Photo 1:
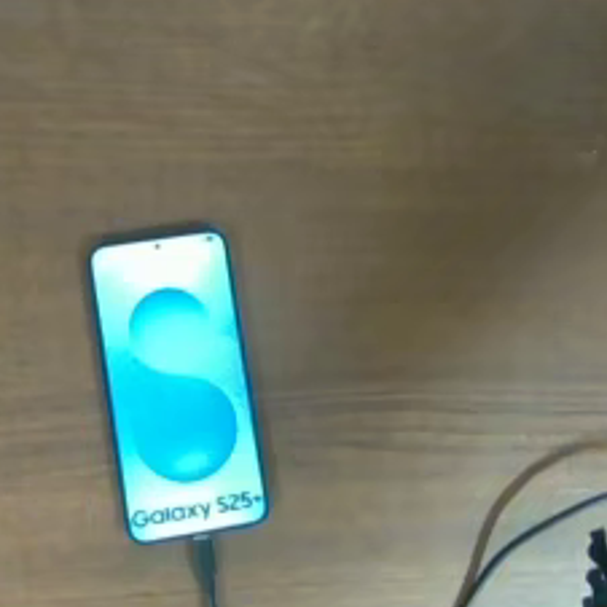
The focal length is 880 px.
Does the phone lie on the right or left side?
left
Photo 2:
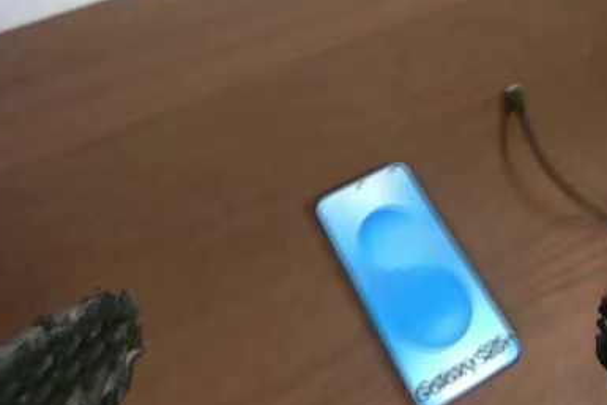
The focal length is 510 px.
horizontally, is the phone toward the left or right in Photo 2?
right
